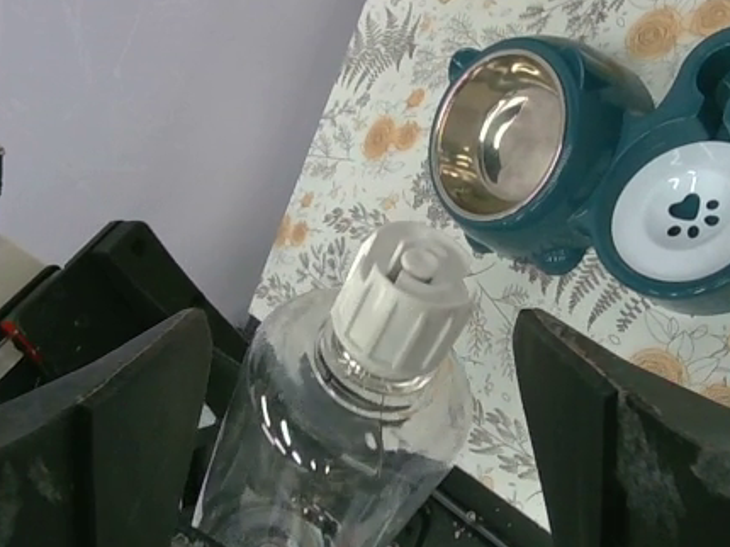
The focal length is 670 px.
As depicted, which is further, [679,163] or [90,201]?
[90,201]

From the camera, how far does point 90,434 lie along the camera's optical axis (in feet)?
0.295

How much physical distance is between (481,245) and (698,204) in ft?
0.561

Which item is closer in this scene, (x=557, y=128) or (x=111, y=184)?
(x=557, y=128)

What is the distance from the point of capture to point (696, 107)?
376 millimetres

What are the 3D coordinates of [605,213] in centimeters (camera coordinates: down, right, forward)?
(-3.8, 15.0, 41.3)

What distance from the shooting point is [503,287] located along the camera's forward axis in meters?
0.498

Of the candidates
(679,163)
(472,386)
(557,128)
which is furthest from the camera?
(472,386)

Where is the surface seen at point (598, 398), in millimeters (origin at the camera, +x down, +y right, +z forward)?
(18, 34, 99)

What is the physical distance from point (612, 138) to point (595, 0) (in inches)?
6.05

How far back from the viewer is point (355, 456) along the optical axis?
18.9 cm

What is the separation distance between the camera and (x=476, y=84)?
0.475 m

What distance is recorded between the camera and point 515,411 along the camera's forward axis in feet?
1.527

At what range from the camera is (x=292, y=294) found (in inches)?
27.79

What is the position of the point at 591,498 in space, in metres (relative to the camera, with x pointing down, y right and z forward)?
(0.035, 0.035, 0.104)

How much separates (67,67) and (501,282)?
0.464 metres

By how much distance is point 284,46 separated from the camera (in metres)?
0.750

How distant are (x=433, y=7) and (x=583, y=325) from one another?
36.7 cm

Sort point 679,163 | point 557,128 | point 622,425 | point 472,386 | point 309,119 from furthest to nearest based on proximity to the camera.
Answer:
point 309,119
point 472,386
point 557,128
point 679,163
point 622,425

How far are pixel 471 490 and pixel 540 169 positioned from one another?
232 millimetres

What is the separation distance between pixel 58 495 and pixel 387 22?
68.5cm

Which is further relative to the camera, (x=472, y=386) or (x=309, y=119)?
(x=309, y=119)

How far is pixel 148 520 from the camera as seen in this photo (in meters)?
0.114
